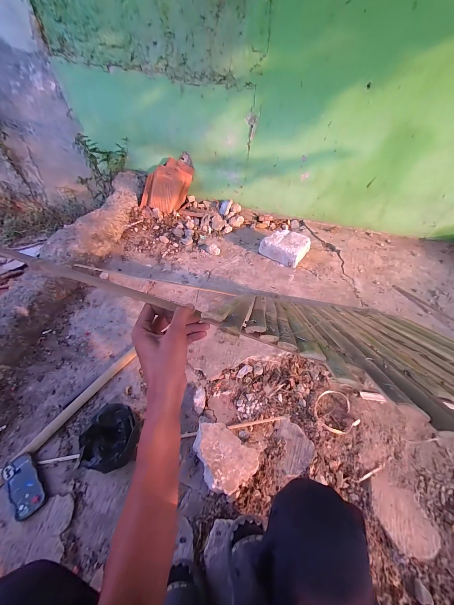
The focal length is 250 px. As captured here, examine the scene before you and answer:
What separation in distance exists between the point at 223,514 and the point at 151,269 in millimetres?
1125

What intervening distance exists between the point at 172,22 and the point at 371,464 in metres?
2.038

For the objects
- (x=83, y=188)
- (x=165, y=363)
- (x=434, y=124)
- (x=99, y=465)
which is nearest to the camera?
(x=165, y=363)

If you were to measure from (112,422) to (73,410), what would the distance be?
202 mm

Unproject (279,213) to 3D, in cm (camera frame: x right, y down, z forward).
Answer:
(35.4, -60.2, 172.0)

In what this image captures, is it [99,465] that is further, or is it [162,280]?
[162,280]

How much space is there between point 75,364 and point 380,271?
5.136ft

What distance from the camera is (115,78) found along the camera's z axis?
58.36 inches

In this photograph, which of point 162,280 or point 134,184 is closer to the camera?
point 162,280

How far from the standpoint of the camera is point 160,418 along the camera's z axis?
319mm

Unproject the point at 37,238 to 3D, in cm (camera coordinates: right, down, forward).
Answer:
(-165.4, -56.2, 222.8)

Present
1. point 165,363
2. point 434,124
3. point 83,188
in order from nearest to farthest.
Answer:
1. point 165,363
2. point 434,124
3. point 83,188

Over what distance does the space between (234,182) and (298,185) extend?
1.327 feet

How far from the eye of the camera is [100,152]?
1789 mm

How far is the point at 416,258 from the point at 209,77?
1.496 metres

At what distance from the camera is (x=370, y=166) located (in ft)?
4.583

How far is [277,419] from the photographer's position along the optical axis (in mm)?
887

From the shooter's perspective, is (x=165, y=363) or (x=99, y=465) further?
(x=99, y=465)

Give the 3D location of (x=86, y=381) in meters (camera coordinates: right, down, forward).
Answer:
(-0.551, 0.309, 0.999)

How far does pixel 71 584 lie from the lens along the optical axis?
12.68 inches

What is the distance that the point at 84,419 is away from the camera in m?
0.900

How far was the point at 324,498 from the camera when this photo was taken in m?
0.329

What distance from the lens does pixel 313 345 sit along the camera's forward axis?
36.4 cm
